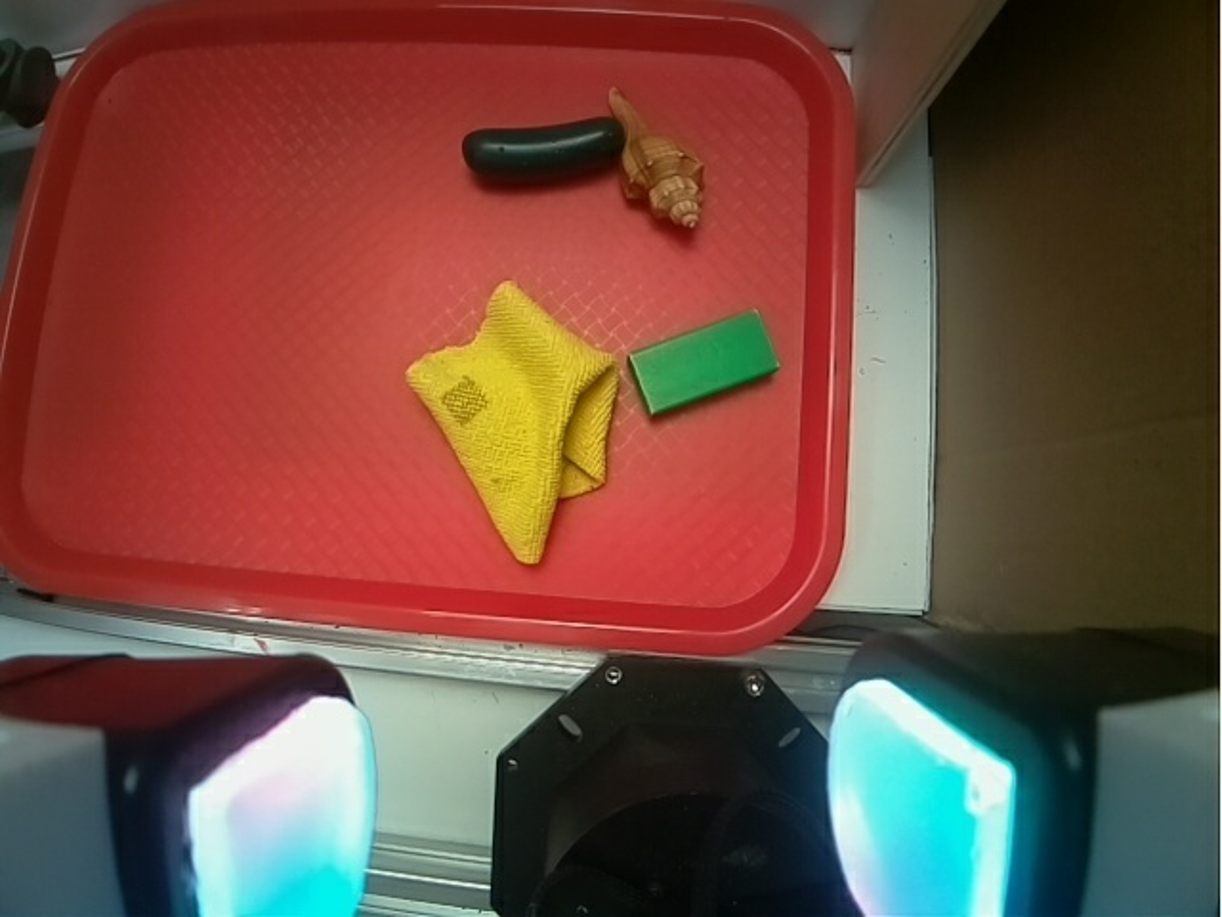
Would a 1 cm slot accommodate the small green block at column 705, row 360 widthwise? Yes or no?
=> No
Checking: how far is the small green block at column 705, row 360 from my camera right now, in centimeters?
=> 28.1 cm
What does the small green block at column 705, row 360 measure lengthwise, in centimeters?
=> 6.4 cm
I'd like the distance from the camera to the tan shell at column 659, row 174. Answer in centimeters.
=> 28.0 cm
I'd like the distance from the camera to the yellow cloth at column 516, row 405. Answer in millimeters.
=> 271 mm
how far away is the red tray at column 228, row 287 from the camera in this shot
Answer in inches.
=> 11.8 in
